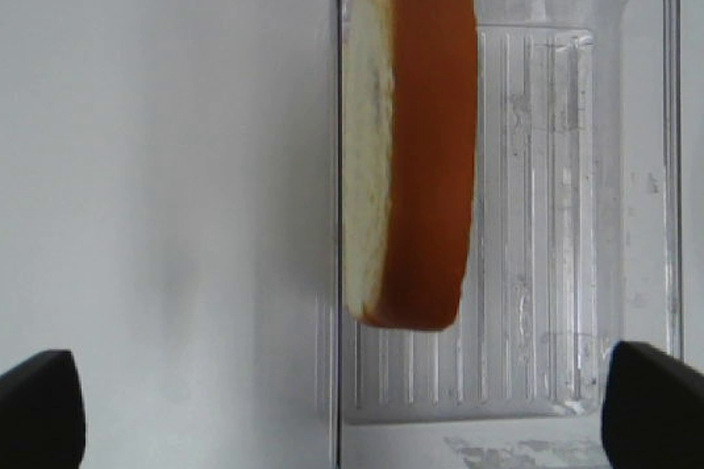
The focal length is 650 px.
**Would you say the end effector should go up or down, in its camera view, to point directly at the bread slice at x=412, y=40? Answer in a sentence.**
In this camera frame, the fingers aim at the bread slice at x=412, y=40 once they move up.

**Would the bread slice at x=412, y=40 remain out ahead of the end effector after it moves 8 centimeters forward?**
no

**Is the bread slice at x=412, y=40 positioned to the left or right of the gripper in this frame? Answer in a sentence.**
With respect to the fingers, the bread slice at x=412, y=40 is located on the right.

